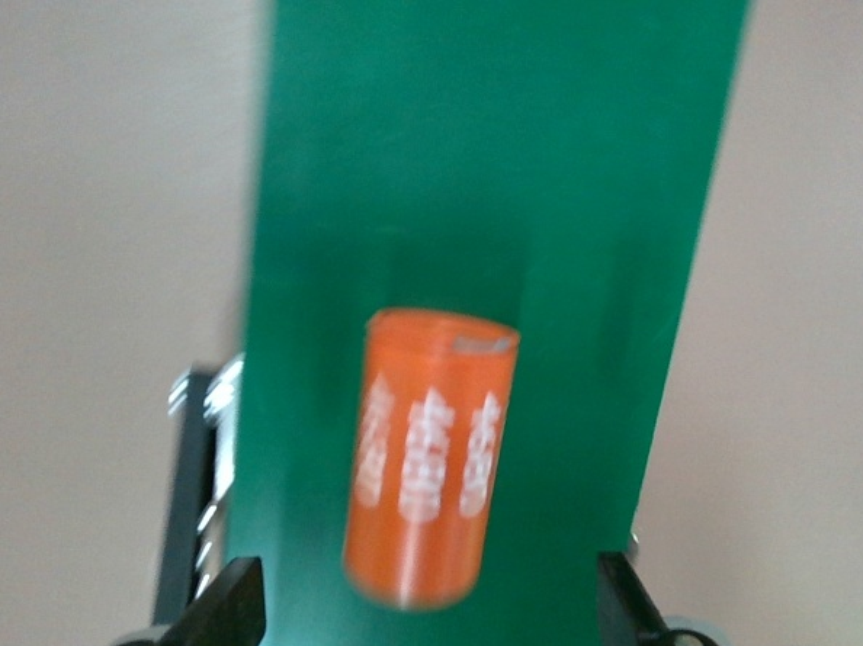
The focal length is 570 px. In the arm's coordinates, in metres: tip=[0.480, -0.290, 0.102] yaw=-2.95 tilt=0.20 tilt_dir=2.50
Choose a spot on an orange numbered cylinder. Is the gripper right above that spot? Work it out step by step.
Orange numbered cylinder: at (429, 465)
Going straight down, the gripper lands at: (432, 558)
Offset right in the image: about 0.001 m
Offset up in the image: about 0.030 m
Image right, in the arm's axes = (cos(yaw), sin(yaw)) = (cos(-2.95), sin(-2.95)) = (-0.982, -0.190)
Image up, in the arm's axes = (-sin(yaw), cos(yaw)) = (0.190, -0.982)
Move = offset right * image right + offset up * image up = 0.001 * (-0.982, -0.190) + 0.030 * (0.190, -0.982) = (0.005, -0.030) m
Target = tip + move = (0.480, -0.290) + (0.005, -0.030) = (0.485, -0.320) m
Length of the move = sqrt(0.005^2 + (-0.030)^2) = 0.030 m
Lined up (within 0.02 m)? 0.030 >= 0.02, so no
